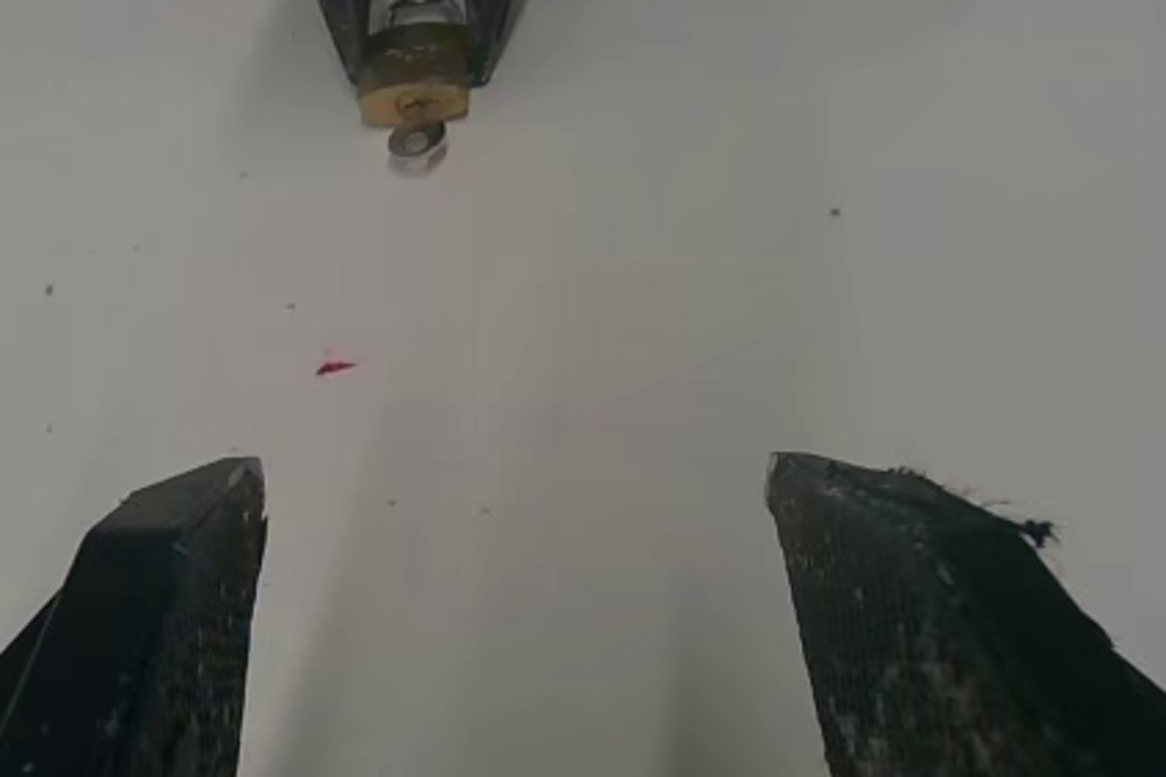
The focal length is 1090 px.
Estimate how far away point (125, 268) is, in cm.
22.9
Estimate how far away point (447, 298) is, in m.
0.21
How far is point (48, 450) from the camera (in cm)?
20.5
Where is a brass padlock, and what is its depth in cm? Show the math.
Position in the image: (412, 84)
Opposite edges: (362, 61), (469, 61)
Size in pixels = 469 − 362 = 107 px
Actual size ≈ 2.3 cm
Distance = focal length × actual size ÷ size in pixels = 1090 × 2.3 ÷ 107 = 23.4 cm
